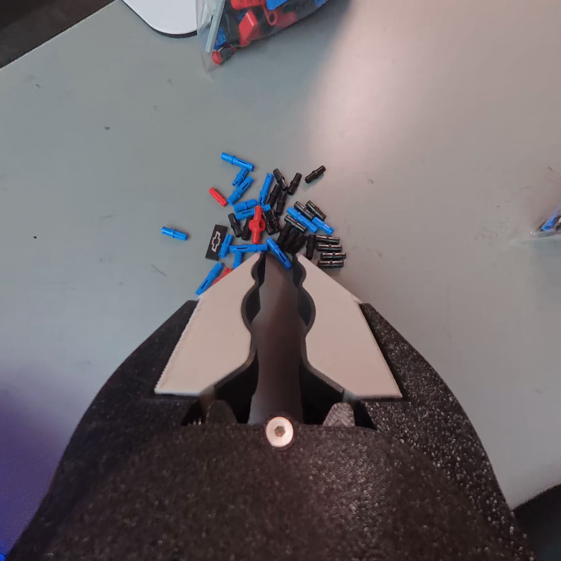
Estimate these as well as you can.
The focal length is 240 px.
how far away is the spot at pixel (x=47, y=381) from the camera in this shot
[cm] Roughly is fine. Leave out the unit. 14
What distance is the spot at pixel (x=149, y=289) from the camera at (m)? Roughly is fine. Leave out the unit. 0.15
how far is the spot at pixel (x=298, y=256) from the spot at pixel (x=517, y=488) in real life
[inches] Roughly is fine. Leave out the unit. 7
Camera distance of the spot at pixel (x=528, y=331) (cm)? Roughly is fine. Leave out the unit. 15
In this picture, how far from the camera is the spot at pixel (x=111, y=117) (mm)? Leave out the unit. 174
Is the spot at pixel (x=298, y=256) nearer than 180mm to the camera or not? Yes.
